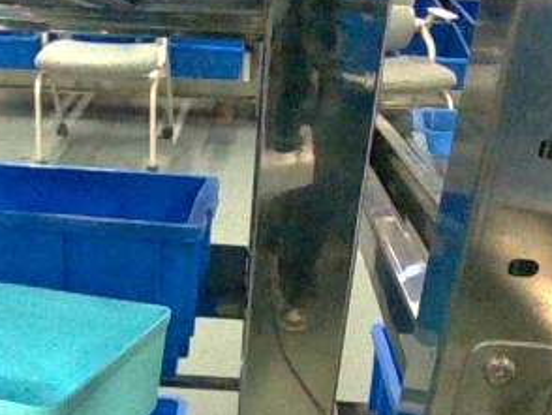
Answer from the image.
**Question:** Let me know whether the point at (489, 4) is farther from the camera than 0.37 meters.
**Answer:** No

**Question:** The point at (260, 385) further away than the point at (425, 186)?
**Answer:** No

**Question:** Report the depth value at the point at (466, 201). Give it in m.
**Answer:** 0.305

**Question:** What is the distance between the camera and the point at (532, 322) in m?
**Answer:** 0.319

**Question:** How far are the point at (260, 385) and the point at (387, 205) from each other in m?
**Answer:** 0.441

